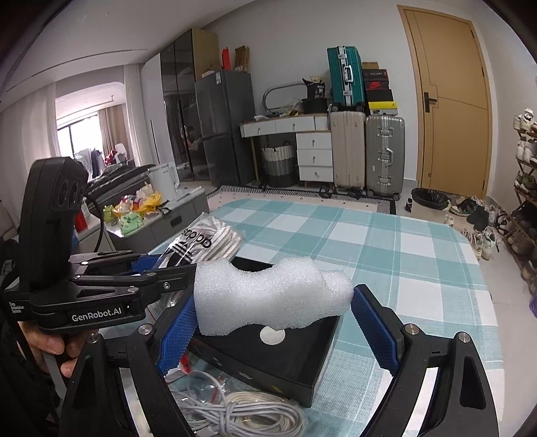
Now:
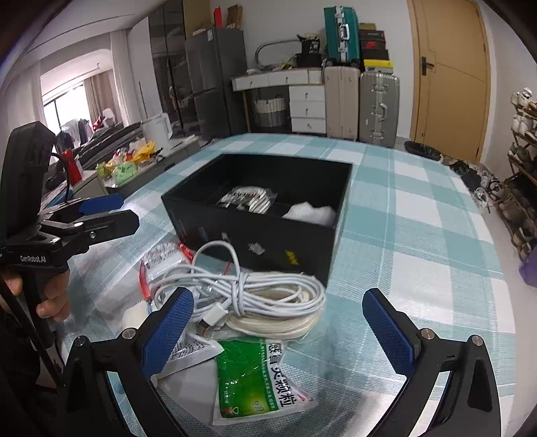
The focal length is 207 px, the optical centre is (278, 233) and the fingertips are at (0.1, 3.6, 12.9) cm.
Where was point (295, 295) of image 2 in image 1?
[277, 423]
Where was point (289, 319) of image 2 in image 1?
out of view
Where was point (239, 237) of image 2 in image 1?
[229, 365]
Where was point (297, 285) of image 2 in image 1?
[279, 414]
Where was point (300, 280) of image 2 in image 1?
[283, 409]
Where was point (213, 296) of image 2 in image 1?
[204, 421]
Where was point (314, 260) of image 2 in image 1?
[297, 393]
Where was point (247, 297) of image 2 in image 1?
[233, 425]
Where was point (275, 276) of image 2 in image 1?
[260, 404]
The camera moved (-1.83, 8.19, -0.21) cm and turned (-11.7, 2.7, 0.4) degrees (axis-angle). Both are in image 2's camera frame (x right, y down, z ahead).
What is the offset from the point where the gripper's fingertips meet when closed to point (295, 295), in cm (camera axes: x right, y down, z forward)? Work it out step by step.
Match in image 1: (277, 423)
Lens distortion: too large to triangulate
Estimated depth ≈ 14.1 cm
Right of the camera ≈ 1.2 cm
Down from the camera ≈ 4.4 cm
Offset = (right, down, depth) − fingertips = (1.2, 4.4, 14.1) − (0.1, 3.6, 12.9) = (1.1, 0.8, 1.2) cm
Between the fingers? maybe
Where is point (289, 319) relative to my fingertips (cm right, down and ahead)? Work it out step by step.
Match in image 1: out of view, so can't triangulate
Estimated depth ≈ 13.3 cm
Right of the camera ≈ 0.7 cm
Down from the camera ≈ 5.9 cm
Offset = (right, down, depth) − fingertips = (0.7, 5.9, 13.3) − (0.1, 3.6, 12.9) = (0.6, 2.3, 0.4) cm
Between the fingers? no
